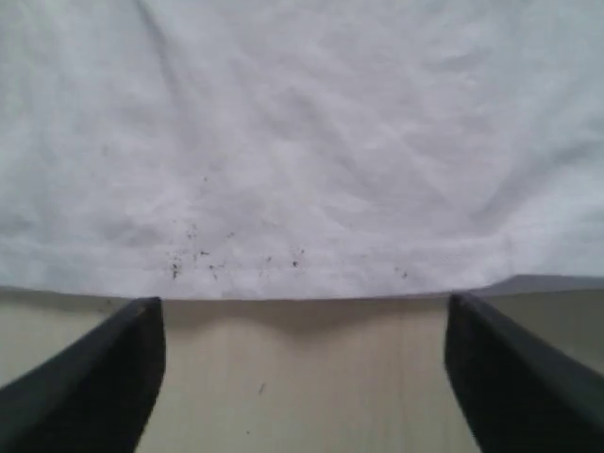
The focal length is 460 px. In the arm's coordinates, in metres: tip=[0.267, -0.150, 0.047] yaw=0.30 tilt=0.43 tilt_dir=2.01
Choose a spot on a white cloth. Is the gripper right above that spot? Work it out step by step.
White cloth: at (200, 148)
Spot straight below the gripper: (314, 298)
Error right in the image ~ -0.048 m
Error up in the image ~ 0.061 m
Image right, in the arm's axes = (cos(yaw), sin(yaw)) = (cos(0.30), sin(0.30)) = (0.955, 0.296)
Image up, in the arm's axes = (-sin(yaw), cos(yaw)) = (-0.296, 0.955)
Move = error right * image right + error up * image up = -0.048 * (0.955, 0.296) + 0.061 * (-0.296, 0.955) = (-0.064, 0.044) m
New position = tip + move = (0.267, -0.150) + (-0.064, 0.044) = (0.203, -0.106) m
Length of the move = sqrt((-0.064)**2 + 0.044**2) = 0.078 m
Lined up (within 0.02 m)? 0.078 >= 0.02, so no
